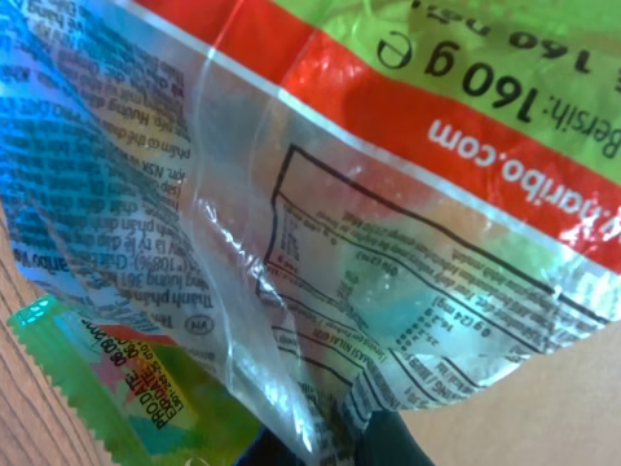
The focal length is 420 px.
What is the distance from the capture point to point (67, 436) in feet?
1.048

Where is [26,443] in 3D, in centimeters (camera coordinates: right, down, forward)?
(-18.0, 13.4, 27.7)

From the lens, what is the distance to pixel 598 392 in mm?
331

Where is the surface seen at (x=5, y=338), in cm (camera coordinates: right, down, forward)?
(-17.5, 6.1, 25.1)

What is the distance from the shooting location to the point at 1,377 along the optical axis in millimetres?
250

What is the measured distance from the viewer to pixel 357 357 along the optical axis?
76 mm

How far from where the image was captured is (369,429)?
6.3 centimetres

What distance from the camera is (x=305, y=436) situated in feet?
0.204

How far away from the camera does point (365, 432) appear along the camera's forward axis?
0.206ft

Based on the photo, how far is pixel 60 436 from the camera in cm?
30.9

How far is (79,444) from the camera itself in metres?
0.331
